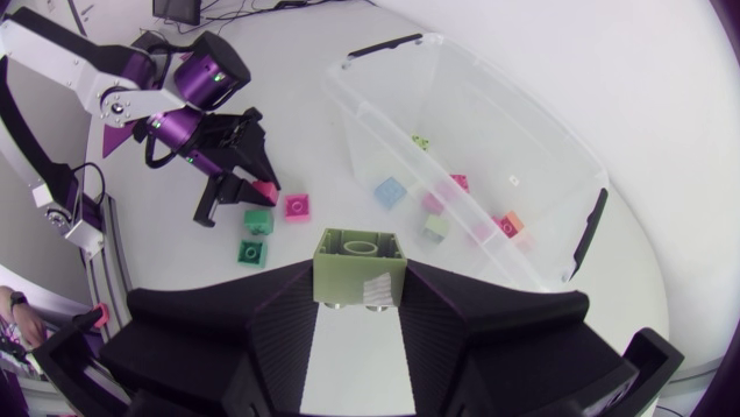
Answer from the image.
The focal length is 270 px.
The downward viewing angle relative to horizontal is 64°.
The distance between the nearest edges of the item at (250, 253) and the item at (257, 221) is 1.3 cm.
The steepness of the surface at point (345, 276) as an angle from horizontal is 35°.
